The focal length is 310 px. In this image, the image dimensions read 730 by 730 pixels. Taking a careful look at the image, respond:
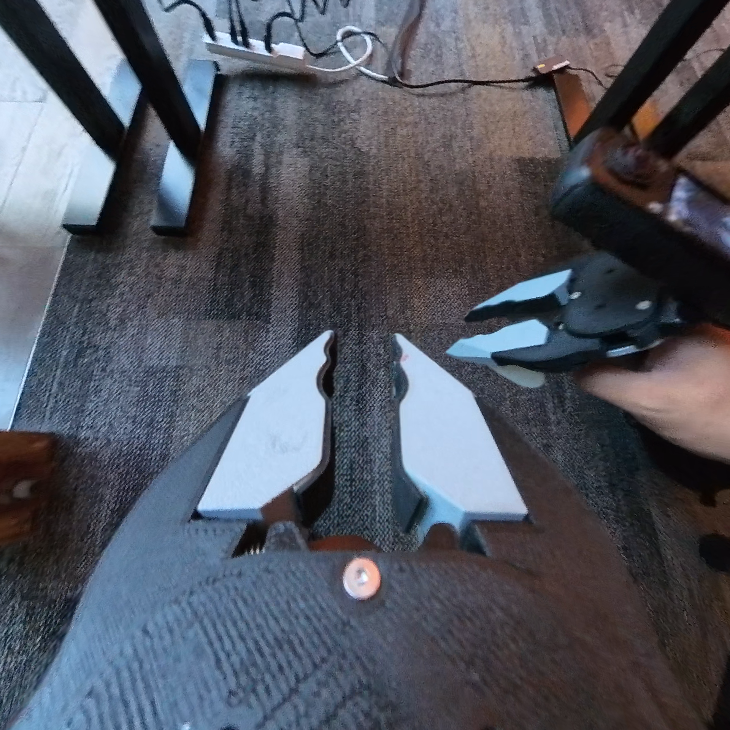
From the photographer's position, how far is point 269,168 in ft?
2.567

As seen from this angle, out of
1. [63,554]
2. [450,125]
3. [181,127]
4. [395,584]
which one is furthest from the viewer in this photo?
[450,125]

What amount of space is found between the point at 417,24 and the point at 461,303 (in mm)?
973

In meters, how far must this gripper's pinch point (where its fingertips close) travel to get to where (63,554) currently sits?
0.726

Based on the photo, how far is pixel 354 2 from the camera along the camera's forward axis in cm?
98.9

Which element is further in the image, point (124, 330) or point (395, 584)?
point (124, 330)

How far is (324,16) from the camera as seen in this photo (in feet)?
3.158

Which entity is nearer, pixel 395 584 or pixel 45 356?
pixel 395 584

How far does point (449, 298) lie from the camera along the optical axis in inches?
27.65

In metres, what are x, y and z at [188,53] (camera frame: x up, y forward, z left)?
(0.899, 0.885, 0.512)

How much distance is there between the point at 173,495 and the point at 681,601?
2.835 ft

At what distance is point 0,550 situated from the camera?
522 mm

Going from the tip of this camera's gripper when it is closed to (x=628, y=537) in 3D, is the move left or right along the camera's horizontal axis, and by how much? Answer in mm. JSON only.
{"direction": "right", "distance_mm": 492}

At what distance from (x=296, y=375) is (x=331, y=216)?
747 millimetres

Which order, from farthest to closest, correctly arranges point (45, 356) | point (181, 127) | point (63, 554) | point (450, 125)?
point (450, 125), point (181, 127), point (45, 356), point (63, 554)

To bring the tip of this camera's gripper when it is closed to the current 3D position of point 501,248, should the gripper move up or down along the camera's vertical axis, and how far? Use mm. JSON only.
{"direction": "up", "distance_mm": 268}

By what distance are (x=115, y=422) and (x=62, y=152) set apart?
71.6 cm

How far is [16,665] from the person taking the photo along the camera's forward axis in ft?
1.584

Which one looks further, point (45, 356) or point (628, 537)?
point (45, 356)

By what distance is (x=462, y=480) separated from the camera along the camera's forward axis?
70mm

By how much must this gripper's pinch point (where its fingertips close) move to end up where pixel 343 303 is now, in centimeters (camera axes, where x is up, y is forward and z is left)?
(12.3, 53.6, 4.7)

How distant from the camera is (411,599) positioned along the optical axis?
1.87 inches

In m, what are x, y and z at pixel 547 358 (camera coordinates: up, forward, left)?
(0.004, 0.192, -0.115)

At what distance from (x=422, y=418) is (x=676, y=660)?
2.715ft

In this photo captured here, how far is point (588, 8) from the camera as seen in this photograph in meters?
1.031

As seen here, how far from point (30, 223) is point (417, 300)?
904 millimetres

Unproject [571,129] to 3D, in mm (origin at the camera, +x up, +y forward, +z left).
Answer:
(639, 831, -560)
